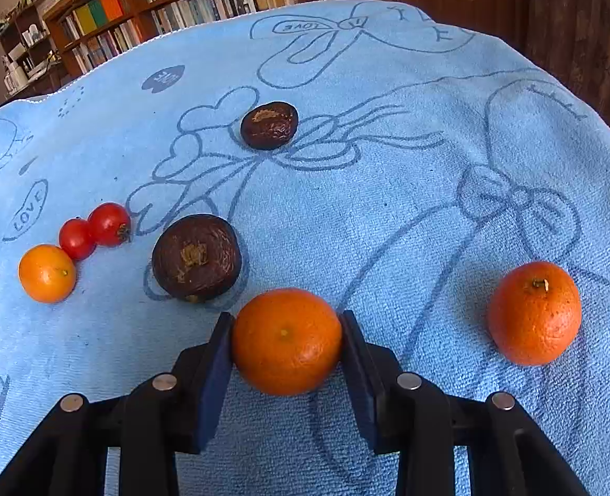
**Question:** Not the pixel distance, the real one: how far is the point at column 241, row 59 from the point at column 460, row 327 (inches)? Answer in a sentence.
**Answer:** The distance from the point at column 241, row 59 to the point at column 460, row 327 is 13.8 inches.

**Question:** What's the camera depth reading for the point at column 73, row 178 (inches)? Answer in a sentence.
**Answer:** In camera coordinates, the point at column 73, row 178 has a depth of 9.5 inches.

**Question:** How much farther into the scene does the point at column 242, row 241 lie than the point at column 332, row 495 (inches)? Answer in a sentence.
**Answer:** Taking the point at column 332, row 495 as the reference, the point at column 242, row 241 is farther away by 3.0 inches.

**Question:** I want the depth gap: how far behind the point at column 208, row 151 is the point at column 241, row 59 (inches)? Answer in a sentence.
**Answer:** How much farther the point at column 241, row 59 is than the point at column 208, row 151 from the camera: 4.2 inches.

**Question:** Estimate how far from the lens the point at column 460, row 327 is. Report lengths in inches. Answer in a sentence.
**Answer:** The z-distance from the camera to the point at column 460, row 327 is 4.6 inches.

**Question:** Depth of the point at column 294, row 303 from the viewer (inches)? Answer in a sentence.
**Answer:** In camera coordinates, the point at column 294, row 303 has a depth of 4.2 inches.

